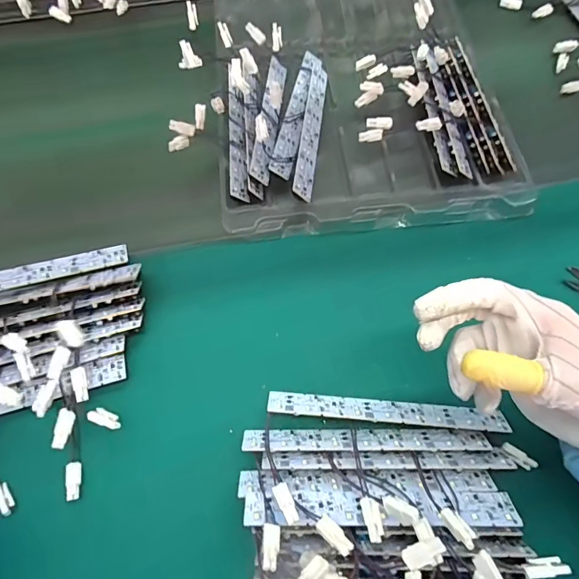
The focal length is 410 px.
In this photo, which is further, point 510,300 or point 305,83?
point 305,83

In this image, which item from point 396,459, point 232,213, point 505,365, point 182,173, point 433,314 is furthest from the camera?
point 182,173

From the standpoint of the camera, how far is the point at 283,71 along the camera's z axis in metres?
0.484

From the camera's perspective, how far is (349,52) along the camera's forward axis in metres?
0.496

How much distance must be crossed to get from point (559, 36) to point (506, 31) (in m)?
0.065

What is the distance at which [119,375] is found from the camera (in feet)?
1.160

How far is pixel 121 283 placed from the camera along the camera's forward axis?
1.214 feet

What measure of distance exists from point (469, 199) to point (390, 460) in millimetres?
259

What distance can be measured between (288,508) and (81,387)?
0.185m

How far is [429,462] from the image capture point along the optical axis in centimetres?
32.2

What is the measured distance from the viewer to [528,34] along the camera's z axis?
0.523m

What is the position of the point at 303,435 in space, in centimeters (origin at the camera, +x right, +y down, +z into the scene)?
(1.1, 11.8, 33.9)

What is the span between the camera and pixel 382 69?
456 millimetres

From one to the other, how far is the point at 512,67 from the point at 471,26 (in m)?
0.088

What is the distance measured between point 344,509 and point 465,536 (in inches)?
3.18

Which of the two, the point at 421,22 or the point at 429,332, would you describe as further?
the point at 421,22

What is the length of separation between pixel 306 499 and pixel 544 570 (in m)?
0.155

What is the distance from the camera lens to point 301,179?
1.318 ft

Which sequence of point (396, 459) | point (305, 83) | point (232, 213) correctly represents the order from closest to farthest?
point (396, 459) < point (232, 213) < point (305, 83)

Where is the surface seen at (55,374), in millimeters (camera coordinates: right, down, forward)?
(-179, 65, 315)

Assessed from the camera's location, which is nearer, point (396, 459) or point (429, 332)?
point (429, 332)

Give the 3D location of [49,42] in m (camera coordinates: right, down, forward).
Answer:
(-0.293, -0.301, 0.477)

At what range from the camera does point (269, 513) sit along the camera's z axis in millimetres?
293
